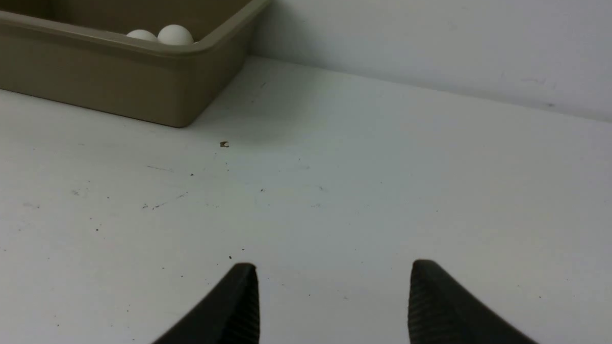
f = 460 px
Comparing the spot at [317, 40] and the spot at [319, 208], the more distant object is the spot at [317, 40].
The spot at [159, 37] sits 53 centimetres from the camera.
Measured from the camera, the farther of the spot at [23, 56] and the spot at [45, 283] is the spot at [23, 56].
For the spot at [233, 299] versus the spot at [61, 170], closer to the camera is the spot at [233, 299].
